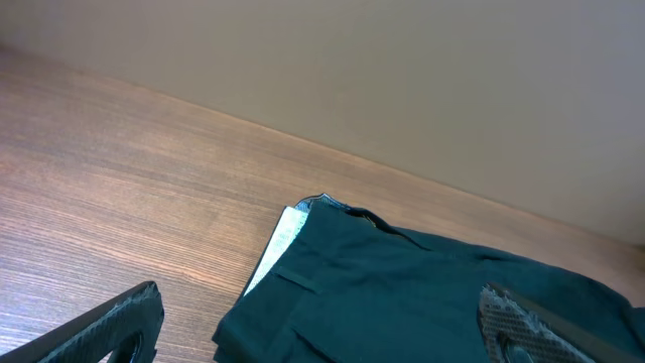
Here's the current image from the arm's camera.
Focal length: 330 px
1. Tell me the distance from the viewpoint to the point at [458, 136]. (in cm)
58.8cm.
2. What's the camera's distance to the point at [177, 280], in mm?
279mm.
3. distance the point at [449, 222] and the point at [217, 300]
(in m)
0.389m.
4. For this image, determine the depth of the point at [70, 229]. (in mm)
286mm.
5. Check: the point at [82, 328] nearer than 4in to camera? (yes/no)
Yes.
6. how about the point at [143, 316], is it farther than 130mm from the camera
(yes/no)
No.
